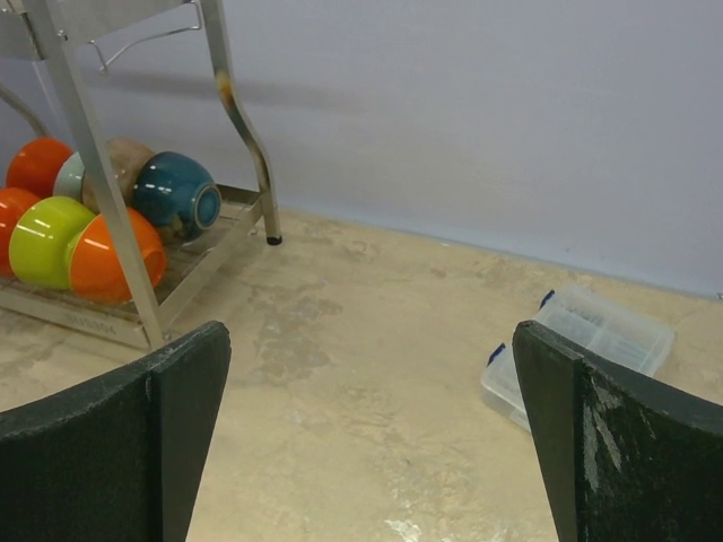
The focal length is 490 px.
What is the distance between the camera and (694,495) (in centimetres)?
6.4

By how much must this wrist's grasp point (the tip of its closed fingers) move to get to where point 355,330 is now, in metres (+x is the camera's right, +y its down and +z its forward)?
(-0.010, 0.055, 0.456)

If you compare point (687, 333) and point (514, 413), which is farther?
point (687, 333)

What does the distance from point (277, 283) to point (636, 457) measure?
2.012 ft

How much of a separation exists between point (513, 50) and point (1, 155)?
0.829 metres

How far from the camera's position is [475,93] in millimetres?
632

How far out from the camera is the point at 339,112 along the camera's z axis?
2.350 feet

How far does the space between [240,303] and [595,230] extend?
499mm

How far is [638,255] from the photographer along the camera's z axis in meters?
0.678

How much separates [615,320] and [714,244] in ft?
0.685

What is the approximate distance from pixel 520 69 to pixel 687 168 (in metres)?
0.241

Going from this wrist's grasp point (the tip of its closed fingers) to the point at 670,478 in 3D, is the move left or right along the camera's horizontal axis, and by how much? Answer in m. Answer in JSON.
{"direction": "right", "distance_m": 0.042}

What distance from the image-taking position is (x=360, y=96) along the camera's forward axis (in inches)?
27.18

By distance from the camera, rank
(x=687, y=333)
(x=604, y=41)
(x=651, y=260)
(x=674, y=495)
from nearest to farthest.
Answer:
1. (x=674, y=495)
2. (x=604, y=41)
3. (x=687, y=333)
4. (x=651, y=260)

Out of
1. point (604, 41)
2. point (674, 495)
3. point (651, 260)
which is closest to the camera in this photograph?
point (674, 495)

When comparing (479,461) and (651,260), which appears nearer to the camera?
(479,461)

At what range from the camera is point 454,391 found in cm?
53.5

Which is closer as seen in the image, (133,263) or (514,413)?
(133,263)

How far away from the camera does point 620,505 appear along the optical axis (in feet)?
0.275

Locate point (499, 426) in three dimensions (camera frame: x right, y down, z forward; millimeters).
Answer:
(144, 161, 501)

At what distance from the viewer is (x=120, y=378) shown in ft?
0.322

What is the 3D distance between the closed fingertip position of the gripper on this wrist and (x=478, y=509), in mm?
364

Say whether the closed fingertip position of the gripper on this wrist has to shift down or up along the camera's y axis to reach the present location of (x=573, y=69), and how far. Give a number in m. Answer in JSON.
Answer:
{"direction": "up", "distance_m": 0.257}

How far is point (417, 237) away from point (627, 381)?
659mm

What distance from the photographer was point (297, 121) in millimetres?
748

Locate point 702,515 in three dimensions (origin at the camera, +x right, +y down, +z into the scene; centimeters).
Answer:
(4.6, 3.3, 6.3)

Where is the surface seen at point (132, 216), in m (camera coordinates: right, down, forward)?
(-0.259, -0.062, 0.563)
